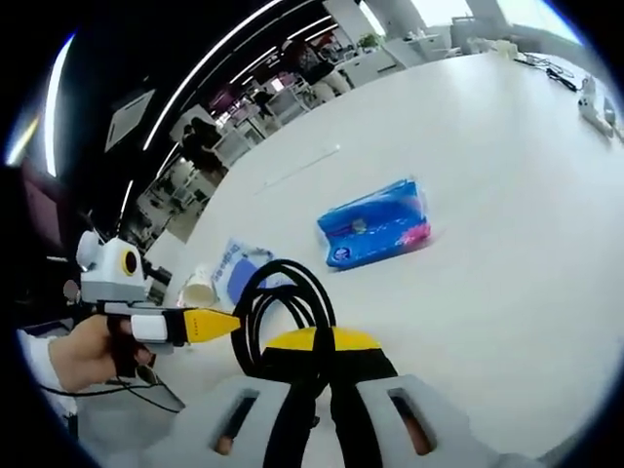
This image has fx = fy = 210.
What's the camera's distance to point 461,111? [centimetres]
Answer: 29.4 centimetres
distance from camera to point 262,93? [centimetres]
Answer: 217.2 centimetres
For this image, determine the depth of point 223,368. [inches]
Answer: 10.0 inches
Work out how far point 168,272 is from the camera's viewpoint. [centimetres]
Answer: 170.1 centimetres
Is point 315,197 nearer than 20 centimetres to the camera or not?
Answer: no
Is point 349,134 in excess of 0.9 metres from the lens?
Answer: no
